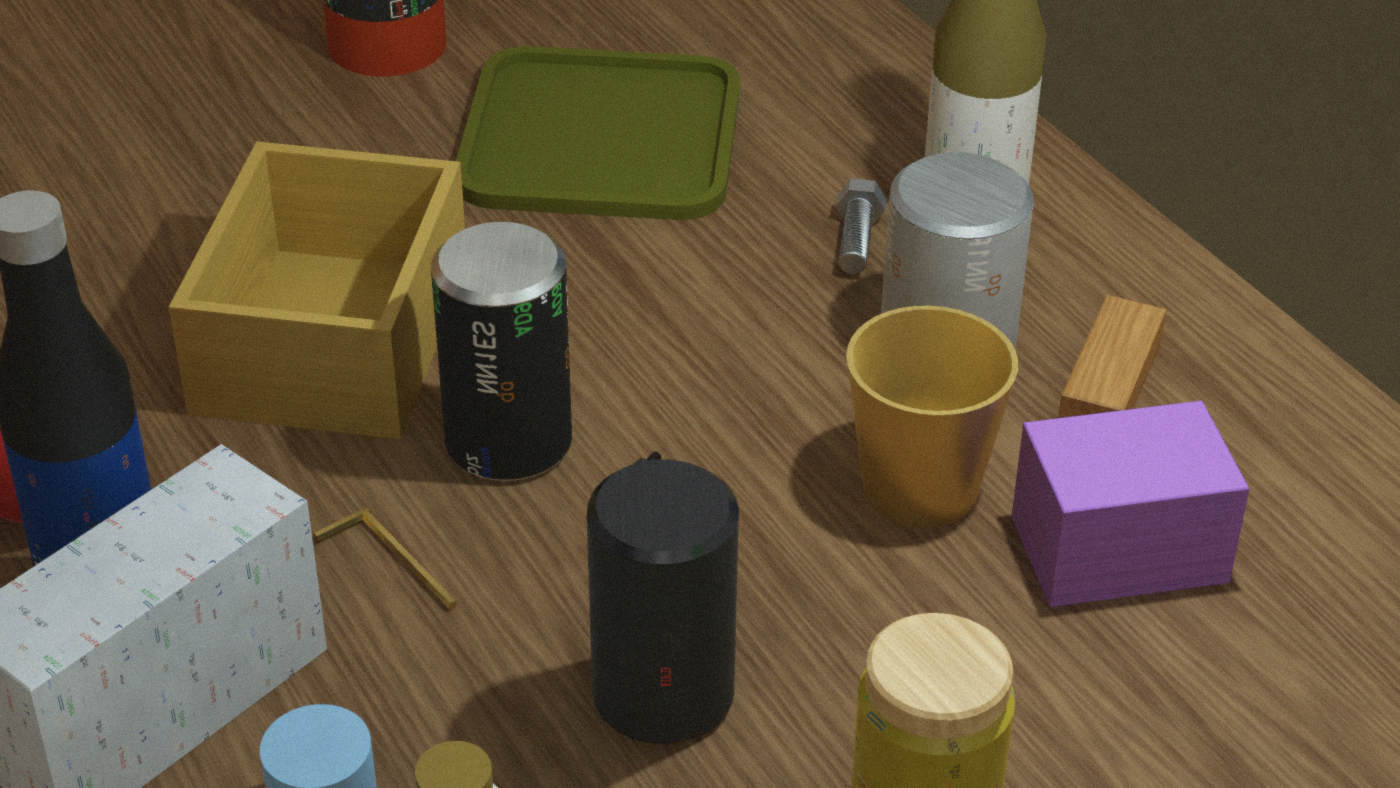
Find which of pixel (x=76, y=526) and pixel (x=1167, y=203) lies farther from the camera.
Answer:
pixel (x=1167, y=203)
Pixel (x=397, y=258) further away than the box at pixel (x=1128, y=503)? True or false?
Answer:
true
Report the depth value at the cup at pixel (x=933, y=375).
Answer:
~1223 mm
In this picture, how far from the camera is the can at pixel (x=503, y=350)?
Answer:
~1169 mm
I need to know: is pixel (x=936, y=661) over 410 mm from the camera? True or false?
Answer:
true
